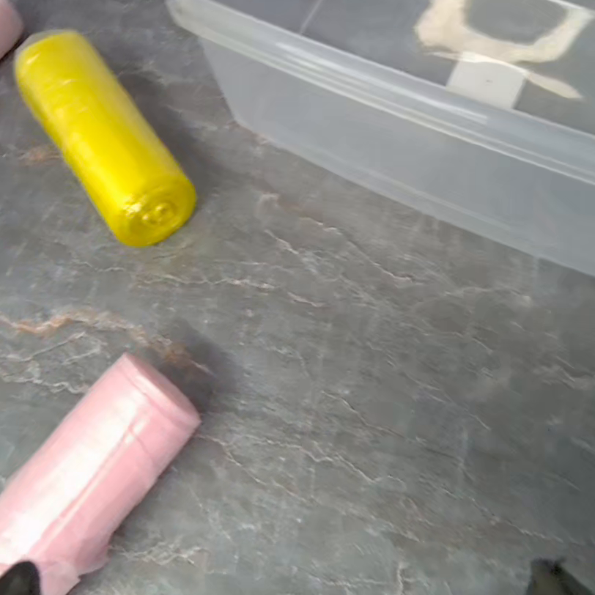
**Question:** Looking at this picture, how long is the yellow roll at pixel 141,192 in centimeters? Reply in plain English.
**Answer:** Tip to tip, the yellow roll at pixel 141,192 measures about 13.5 cm.

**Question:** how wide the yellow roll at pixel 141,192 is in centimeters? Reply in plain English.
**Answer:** The span of the yellow roll at pixel 141,192 from edge to edge is 4.7 cm.

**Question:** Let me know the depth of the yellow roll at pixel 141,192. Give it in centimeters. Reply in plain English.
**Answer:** Seen from the camera, the yellow roll at pixel 141,192 lies at a depth of 25.4 cm.

